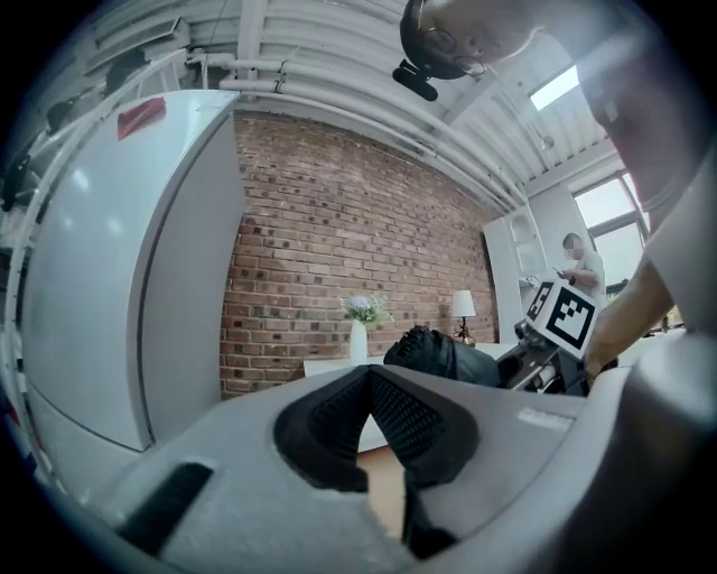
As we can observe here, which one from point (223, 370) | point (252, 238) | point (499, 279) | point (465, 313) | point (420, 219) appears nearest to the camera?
point (223, 370)

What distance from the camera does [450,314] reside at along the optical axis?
1.185 m

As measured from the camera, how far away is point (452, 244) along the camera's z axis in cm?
135.2

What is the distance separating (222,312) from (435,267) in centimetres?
134.6

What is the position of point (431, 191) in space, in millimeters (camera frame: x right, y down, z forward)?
(676, -874, 1415)

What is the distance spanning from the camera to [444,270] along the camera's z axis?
1.243 metres

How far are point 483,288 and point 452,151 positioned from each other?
1.386 meters

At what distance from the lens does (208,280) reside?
0.453 metres

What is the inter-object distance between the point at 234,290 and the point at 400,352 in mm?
799

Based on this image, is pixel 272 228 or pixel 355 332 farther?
pixel 272 228

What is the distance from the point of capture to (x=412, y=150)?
141.5 centimetres

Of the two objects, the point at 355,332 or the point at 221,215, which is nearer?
the point at 221,215

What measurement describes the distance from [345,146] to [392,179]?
467 millimetres

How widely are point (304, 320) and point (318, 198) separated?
708 mm

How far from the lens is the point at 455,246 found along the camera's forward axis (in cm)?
137.1

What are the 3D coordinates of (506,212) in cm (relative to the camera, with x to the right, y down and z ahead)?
(236.8, -115.0, 210.7)

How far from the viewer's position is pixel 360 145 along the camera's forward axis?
118.8 cm

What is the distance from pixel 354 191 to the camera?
106.0cm

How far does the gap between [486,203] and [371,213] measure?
2.056 m

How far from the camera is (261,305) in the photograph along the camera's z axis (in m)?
0.725

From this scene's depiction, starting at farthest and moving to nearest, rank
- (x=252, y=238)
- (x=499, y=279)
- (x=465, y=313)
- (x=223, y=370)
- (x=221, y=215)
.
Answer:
(x=499, y=279) → (x=465, y=313) → (x=252, y=238) → (x=223, y=370) → (x=221, y=215)

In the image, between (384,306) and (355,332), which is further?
(384,306)

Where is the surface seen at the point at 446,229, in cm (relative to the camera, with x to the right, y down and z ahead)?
(76.1, -48.0, 136.6)
